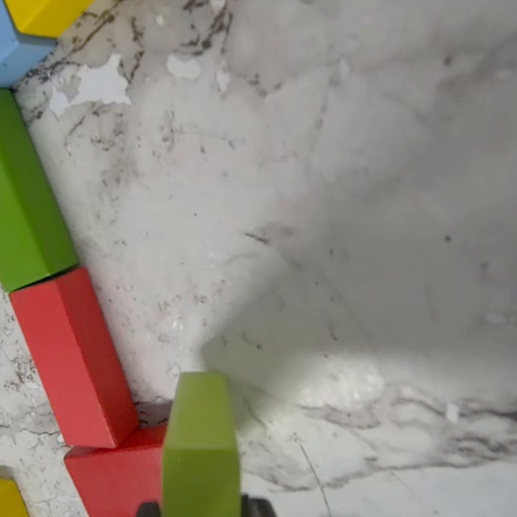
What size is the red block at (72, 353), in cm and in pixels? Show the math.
Real span: about 6.0 cm
Edges: (46, 281), (107, 447)
Apparent span = sqrt((107 - 46)^2 + (447 - 281)^2) = 177 px
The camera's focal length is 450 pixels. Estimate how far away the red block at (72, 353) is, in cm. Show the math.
Distance from the camera = focal length * real span / apparent span = 450 * 6.0 / 177 = 15.3 cm
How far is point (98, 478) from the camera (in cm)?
16.9
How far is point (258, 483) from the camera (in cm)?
14.8
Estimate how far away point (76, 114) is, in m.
0.142
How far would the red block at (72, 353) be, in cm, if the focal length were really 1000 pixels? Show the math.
Distance from the camera = focal length * real span / apparent span = 1000 * 6.0 / 177 = 33.9 cm
